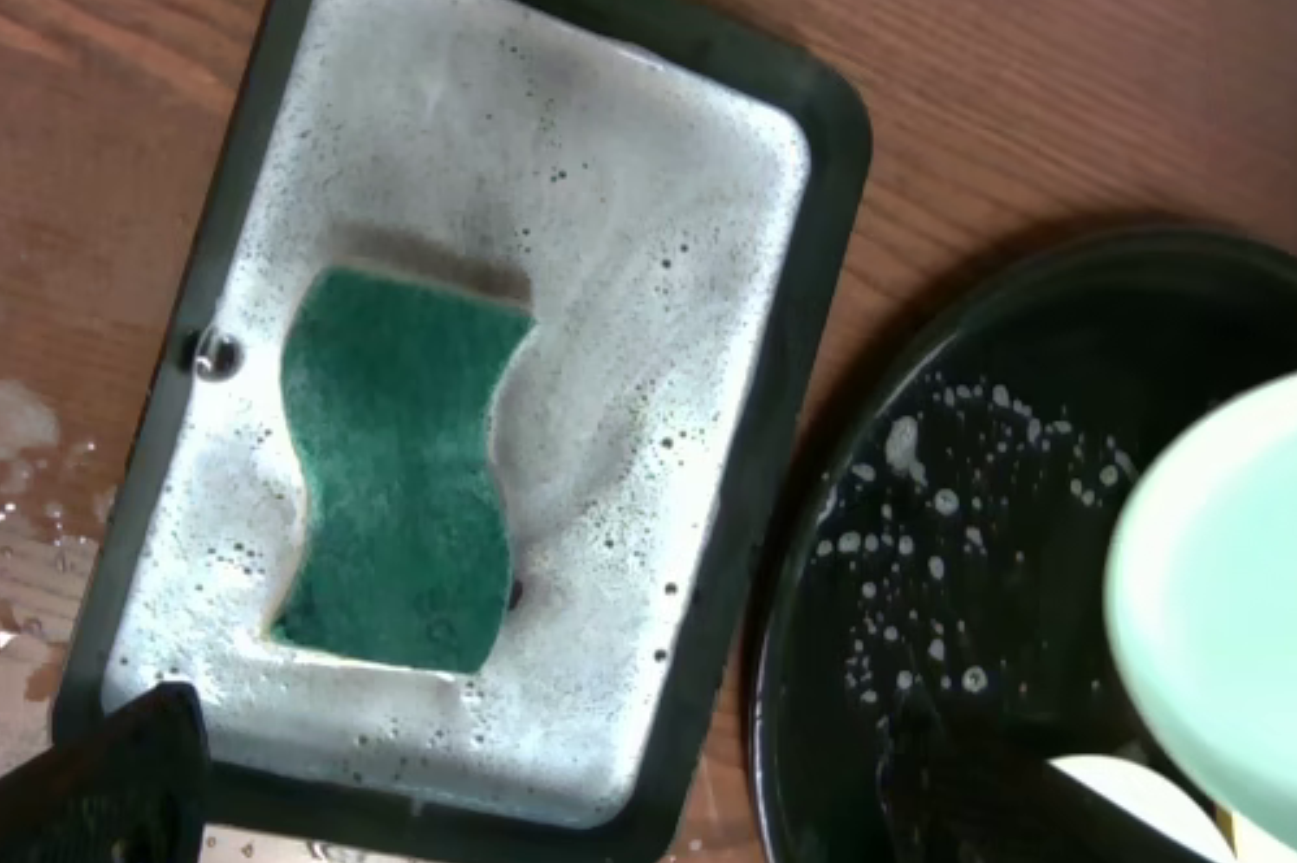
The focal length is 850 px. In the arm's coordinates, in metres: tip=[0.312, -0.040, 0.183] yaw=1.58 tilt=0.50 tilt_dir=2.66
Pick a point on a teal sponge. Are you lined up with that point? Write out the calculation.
Teal sponge: pixel (401, 471)
Going straight down, the gripper lands at: (405, 536)
Error right in the image: about -0.001 m
Error up in the image: about 0.019 m
Image right, in the arm's axes = (cos(yaw), sin(yaw)) = (cos(1.58), sin(1.58)) = (-0.009, 1.000)
Image up, in the arm's axes = (-sin(yaw), cos(yaw)) = (-1.000, -0.009)
Move = error right * image right + error up * image up = -0.001 * (-0.009, 1.000) + 0.019 * (-1.000, -0.009) = (-0.019, -0.001) m
Goal = tip + move = (0.312, -0.040) + (-0.019, -0.001) = (0.293, -0.041) m
Distance to move = sqrt((-0.019)^2 + (-0.001)^2) = 0.019 m
Lined up (within 0.02 m)? 0.019 < 0.02, so yes
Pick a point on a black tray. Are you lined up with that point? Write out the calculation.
Black tray: pixel (931, 562)
Going straight down, the gripper lands at: (405, 536)
Error right in the image: about 0.201 m
Error up in the image: about -0.018 m
Image right, in the arm's axes = (cos(yaw), sin(yaw)) = (cos(1.58), sin(1.58)) = (-0.009, 1.000)
Image up, in the arm's axes = (-sin(yaw), cos(yaw)) = (-1.000, -0.009)
Move = error right * image right + error up * image up = 0.201 * (-0.009, 1.000) + (-0.018) * (-1.000, -0.009) = (0.016, 0.201) m
Goal = tip + move = (0.312, -0.040) + (0.016, 0.201) = (0.328, 0.161) m
Distance to move = sqrt(0.016^2 + 0.201^2) = 0.202 m
Lined up (within 0.02 m)? 0.202 >= 0.02, so no
